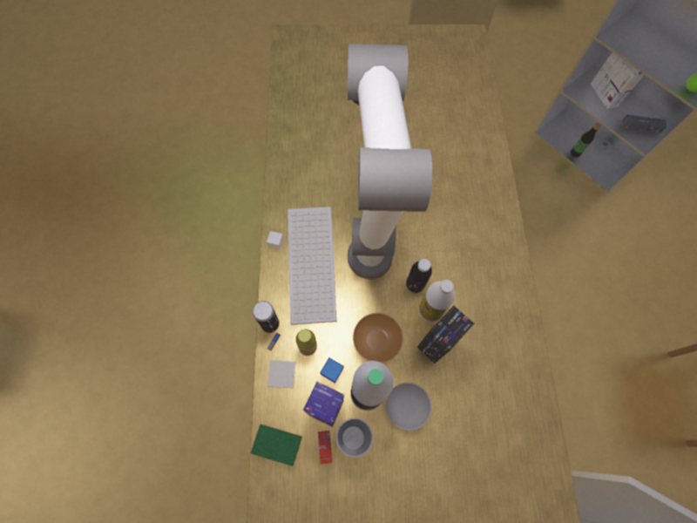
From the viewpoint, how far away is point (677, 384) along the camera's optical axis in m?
2.030

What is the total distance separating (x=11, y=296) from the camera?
2.128 m

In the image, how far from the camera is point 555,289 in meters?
2.191

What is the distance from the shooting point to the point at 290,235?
4.384 feet

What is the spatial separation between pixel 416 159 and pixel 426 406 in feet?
2.340

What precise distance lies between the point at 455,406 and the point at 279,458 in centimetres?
46.4

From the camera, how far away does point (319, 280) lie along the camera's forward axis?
1285 millimetres

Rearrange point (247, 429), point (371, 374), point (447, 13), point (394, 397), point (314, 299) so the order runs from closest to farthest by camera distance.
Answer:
point (371, 374)
point (394, 397)
point (314, 299)
point (247, 429)
point (447, 13)

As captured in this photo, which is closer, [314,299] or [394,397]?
[394,397]

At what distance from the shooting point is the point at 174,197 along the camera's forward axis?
7.693ft

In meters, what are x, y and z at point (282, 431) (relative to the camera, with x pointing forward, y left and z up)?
(1.122, 0.163, -0.421)

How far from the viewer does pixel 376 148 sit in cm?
70.4

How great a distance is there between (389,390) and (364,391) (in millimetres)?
57

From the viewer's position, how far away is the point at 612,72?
2.107 metres

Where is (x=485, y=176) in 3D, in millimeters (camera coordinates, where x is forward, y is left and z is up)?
(1443, -438, 271)

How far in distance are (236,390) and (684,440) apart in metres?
1.947

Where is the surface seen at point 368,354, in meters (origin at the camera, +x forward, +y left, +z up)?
(1.211, -0.053, -0.249)

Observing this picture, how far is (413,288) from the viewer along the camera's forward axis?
1.262 meters

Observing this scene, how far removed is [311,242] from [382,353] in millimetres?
379

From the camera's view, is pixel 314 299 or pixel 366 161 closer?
pixel 366 161

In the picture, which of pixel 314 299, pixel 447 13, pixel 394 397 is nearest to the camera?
pixel 394 397

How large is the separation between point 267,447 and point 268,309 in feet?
1.109
